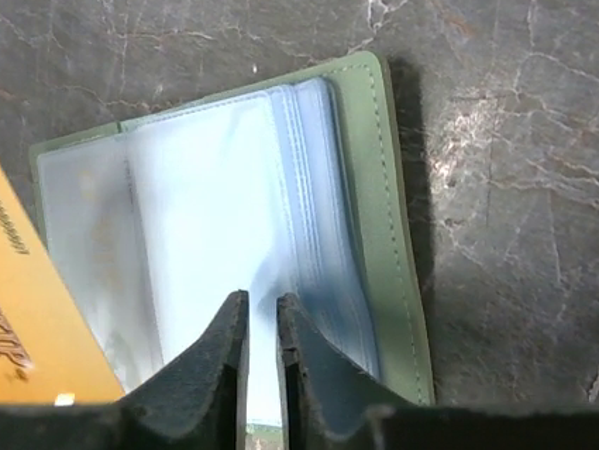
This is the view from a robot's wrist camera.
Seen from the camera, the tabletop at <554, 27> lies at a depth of one hundred sixteen millimetres.
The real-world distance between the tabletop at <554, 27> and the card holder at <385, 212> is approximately fifty-two millimetres.
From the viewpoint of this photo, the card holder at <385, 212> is one hundred thirty-three millimetres away.
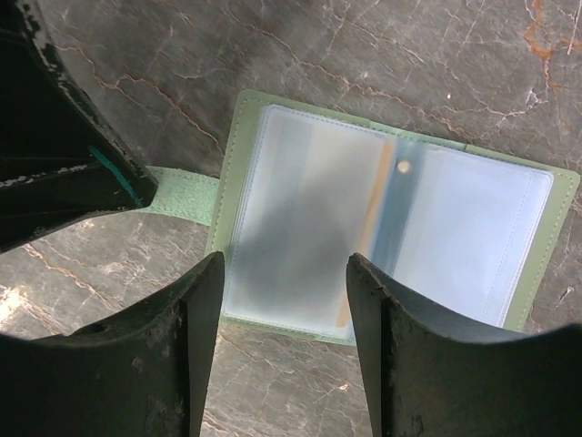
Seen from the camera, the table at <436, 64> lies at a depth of one hundred fifty-seven millimetres.
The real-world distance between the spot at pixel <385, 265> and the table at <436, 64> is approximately ninety-three millimetres.
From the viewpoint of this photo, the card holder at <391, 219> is one hundred sixty-one millimetres away.
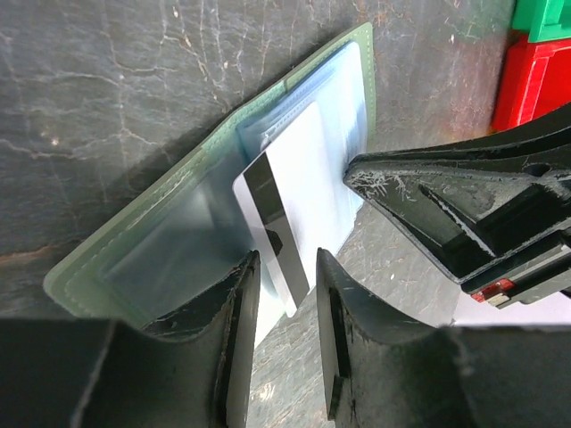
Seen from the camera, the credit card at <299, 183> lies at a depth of one hundred forty-eight millimetres.
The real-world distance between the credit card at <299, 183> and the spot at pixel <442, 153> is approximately seventy-four millimetres.
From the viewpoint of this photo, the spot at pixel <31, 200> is eighty-five millimetres away.
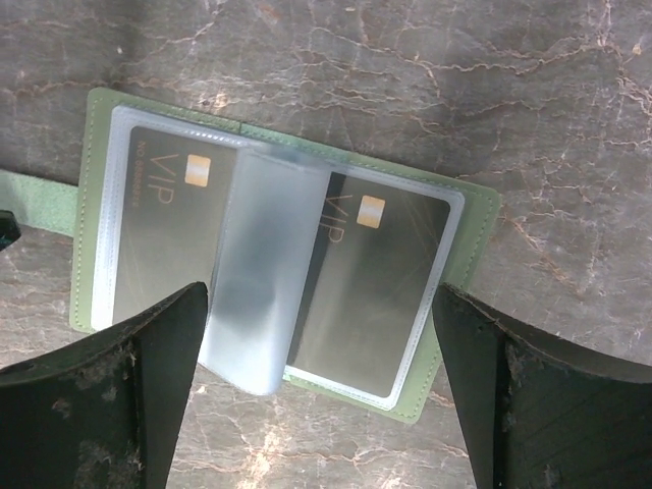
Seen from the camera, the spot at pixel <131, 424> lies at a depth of ninety-one millimetres.
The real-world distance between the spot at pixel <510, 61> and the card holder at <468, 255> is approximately seventy-six millimetres.
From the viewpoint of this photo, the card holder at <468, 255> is one hundred sixty-nine millimetres away.
